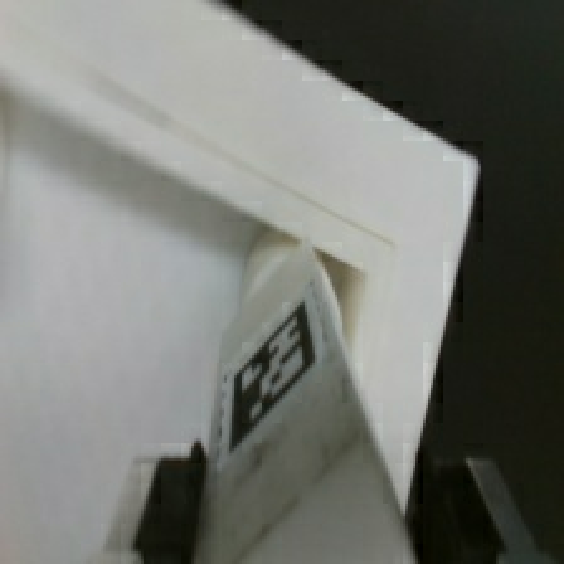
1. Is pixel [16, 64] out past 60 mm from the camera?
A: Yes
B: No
A: Yes
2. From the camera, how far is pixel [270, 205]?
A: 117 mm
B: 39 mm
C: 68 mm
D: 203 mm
A: 117 mm
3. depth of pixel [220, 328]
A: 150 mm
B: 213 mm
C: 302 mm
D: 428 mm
A: 150 mm
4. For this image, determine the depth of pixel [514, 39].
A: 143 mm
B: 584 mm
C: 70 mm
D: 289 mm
A: 143 mm
